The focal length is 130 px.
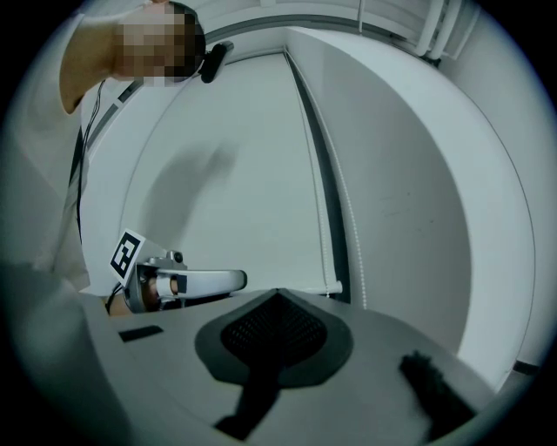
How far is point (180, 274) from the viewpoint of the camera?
11.8 centimetres

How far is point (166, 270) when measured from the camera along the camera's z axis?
116mm
